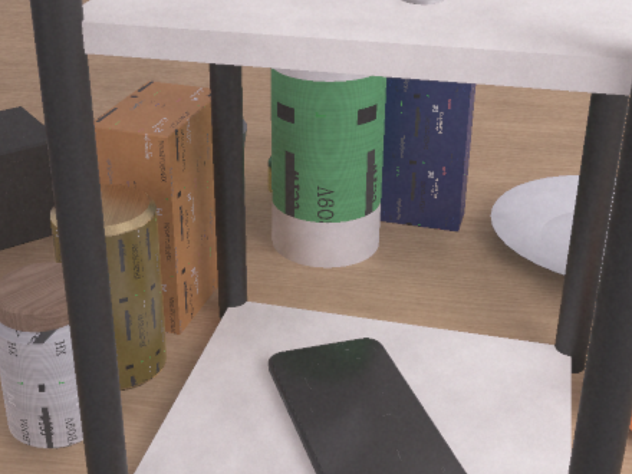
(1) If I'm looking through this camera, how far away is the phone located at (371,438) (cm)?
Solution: 57.2 centimetres.
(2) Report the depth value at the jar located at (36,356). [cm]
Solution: 55.0 centimetres.
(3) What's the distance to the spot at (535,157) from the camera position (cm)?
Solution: 97.2 centimetres.
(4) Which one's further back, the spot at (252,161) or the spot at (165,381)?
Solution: The spot at (252,161).
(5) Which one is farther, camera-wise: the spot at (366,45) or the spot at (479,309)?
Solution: The spot at (479,309).
